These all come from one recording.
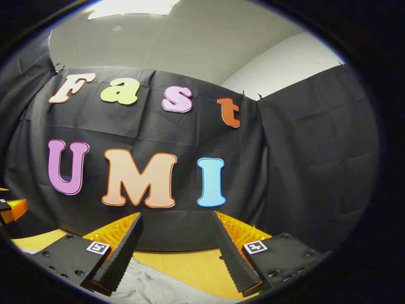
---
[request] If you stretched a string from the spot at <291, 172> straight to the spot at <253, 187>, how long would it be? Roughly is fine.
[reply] Approximately 313 millimeters.
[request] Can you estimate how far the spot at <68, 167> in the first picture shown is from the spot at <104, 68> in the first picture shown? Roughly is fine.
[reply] Approximately 797 millimeters.
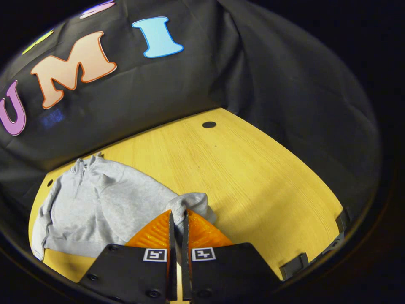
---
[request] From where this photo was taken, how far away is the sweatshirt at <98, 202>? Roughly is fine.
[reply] Approximately 261 millimeters.
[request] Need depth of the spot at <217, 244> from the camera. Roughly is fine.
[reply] Approximately 75 millimeters.
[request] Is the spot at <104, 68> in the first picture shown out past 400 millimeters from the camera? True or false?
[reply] True.
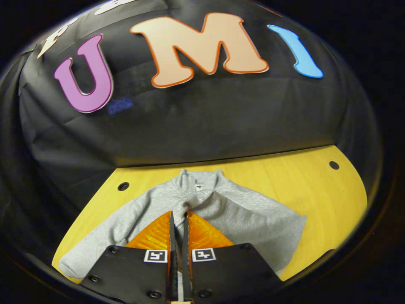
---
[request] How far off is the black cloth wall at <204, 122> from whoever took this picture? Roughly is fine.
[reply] Approximately 434 millimeters.
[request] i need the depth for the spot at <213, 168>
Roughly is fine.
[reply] Approximately 505 millimeters.
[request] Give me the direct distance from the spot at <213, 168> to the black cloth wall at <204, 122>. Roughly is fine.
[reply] Approximately 195 millimeters.
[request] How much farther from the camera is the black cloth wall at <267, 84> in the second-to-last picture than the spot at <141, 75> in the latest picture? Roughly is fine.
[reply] 267 millimeters.
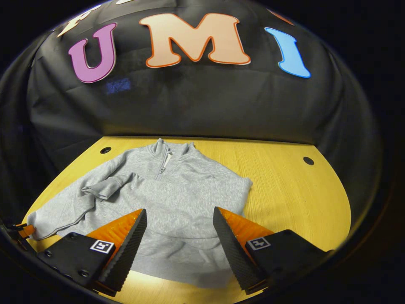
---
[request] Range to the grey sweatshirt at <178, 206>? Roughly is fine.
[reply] Approximately 277 millimeters.
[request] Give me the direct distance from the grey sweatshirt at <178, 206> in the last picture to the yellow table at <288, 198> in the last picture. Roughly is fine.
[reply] Approximately 298 millimeters.
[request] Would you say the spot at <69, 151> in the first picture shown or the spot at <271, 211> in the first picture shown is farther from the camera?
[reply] The spot at <271, 211> in the first picture shown.
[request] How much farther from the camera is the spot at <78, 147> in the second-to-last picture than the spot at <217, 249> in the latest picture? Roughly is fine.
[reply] 201 millimeters.
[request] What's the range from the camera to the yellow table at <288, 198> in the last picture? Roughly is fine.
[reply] Approximately 301 millimeters.
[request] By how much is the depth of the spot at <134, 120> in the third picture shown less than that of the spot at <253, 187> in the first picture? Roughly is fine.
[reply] 450 millimeters.
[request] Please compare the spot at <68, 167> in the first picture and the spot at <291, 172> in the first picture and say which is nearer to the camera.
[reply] The spot at <68, 167> in the first picture.
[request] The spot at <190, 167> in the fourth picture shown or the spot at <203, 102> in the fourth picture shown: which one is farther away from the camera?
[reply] The spot at <203, 102> in the fourth picture shown.
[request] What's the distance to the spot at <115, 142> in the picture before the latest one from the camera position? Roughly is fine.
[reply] Approximately 445 millimeters.
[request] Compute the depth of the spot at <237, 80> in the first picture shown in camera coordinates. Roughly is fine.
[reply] Approximately 2553 millimeters.
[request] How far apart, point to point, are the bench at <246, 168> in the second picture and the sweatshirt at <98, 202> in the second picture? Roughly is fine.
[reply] Approximately 411 millimeters.
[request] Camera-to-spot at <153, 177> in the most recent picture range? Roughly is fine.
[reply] Approximately 368 millimeters.
